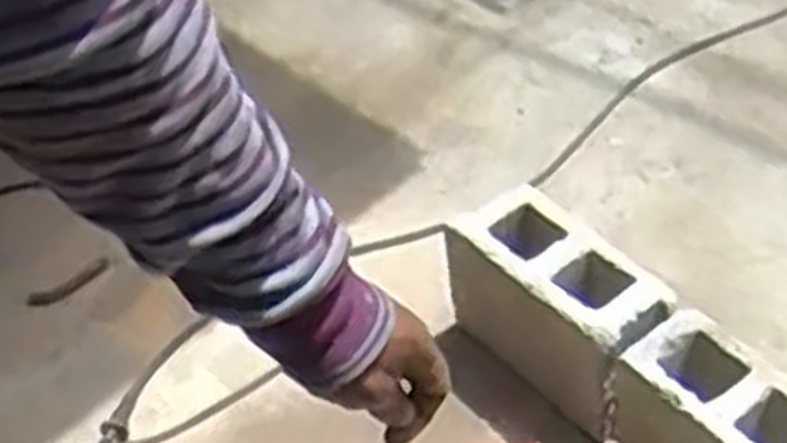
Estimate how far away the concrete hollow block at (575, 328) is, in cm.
143.8
